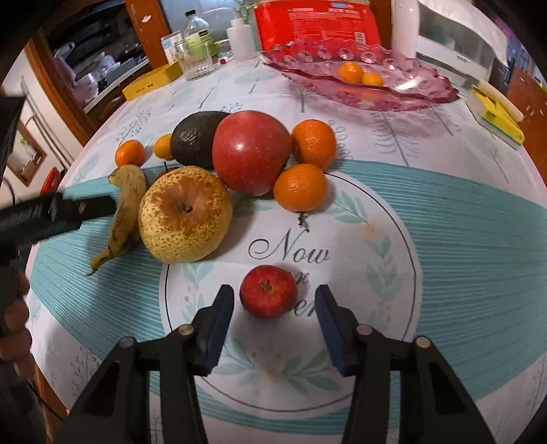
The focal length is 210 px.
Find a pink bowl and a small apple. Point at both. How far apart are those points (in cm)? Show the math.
Pink bowl: pixel (410, 93), depth: about 12.5 cm
Small apple: pixel (268, 290), depth: about 11.2 cm
Difference across the image: about 20.1 cm
Depth difference = 12.5 - 11.2 = 1.3 cm
Distance = sqrt(difference across the image^2 + depth difference^2) = sqrt(20.1^2 + 1.3^2) = 20.1 cm
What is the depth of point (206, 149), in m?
0.166
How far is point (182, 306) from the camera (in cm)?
13.9
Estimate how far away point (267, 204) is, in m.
0.170
